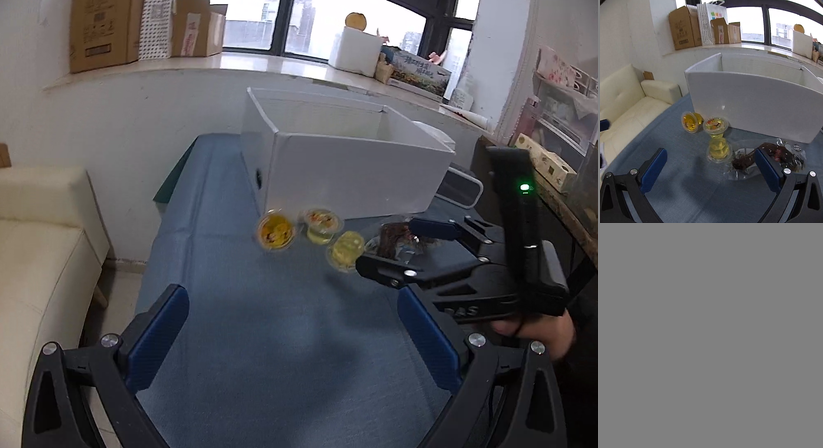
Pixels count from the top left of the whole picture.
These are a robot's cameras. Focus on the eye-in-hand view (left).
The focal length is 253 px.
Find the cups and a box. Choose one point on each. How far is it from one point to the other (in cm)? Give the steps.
Cups: at (276, 232), depth ≈ 26.9 cm
Box: at (353, 170), depth ≈ 28.8 cm
Gap in the image plane ≈ 11.3 cm
Depth gap = 28.8 - 26.9 = 1.9 cm
Total distance = √(gap in the image plane² + depth gap²) = √(11.3² + 1.9²) = 11.5 cm
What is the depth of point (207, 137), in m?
0.482
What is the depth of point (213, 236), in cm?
27.4
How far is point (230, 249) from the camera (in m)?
0.266
